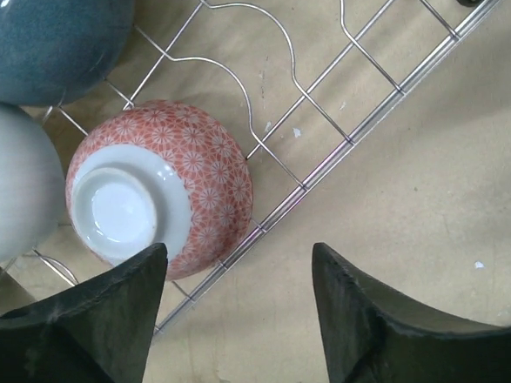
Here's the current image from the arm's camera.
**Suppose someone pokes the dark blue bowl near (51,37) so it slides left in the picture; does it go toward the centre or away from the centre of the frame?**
away from the centre

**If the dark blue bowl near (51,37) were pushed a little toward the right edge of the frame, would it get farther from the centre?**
no

